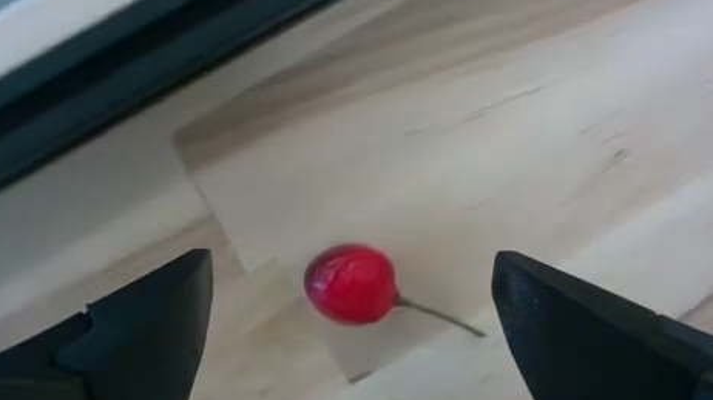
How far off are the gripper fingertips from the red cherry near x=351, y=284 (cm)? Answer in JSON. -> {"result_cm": 1.6}
